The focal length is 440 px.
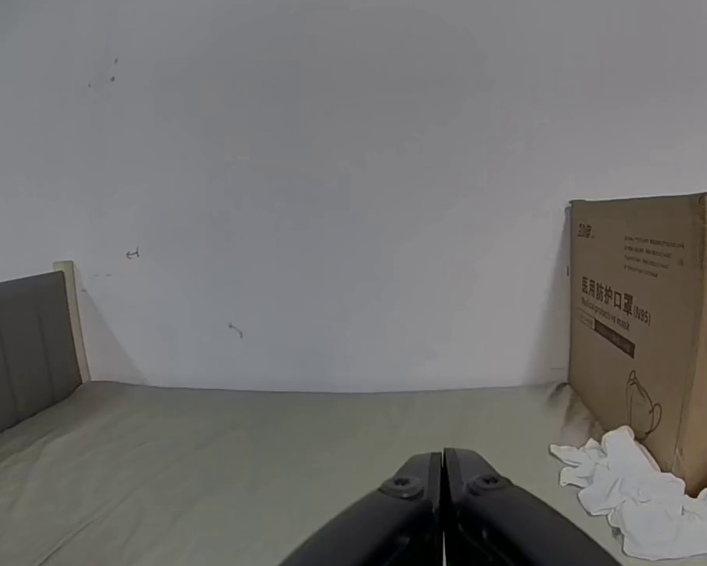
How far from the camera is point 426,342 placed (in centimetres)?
115.8

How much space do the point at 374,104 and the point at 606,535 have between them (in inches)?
41.70

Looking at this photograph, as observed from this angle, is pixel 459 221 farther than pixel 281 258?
No

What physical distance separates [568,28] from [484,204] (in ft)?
1.802

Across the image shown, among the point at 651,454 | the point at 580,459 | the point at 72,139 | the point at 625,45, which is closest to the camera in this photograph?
the point at 651,454

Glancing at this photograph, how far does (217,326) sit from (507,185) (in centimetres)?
88.4

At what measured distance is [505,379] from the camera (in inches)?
44.88

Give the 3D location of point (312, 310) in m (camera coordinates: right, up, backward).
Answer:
(-0.111, -0.073, -1.194)

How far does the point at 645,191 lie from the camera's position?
0.998 m

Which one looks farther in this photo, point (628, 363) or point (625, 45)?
point (625, 45)

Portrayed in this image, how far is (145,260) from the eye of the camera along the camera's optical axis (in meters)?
1.261

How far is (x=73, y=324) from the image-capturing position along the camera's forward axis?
1.286 metres

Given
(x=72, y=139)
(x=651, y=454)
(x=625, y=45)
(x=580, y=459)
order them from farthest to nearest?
(x=72, y=139), (x=625, y=45), (x=580, y=459), (x=651, y=454)

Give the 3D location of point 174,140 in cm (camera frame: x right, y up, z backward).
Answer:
(-53.1, 39.5, -119.4)

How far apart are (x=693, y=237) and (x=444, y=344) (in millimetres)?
737

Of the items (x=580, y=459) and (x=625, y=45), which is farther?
(x=625, y=45)

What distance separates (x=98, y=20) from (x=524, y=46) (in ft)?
4.452

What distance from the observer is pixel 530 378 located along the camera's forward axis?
1129mm

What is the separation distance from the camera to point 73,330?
4.236 ft

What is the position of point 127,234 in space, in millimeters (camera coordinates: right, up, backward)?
(-692, 136, -1260)

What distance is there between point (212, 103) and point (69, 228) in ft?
2.096

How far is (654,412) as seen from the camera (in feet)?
1.977

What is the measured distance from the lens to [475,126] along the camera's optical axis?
1053 mm
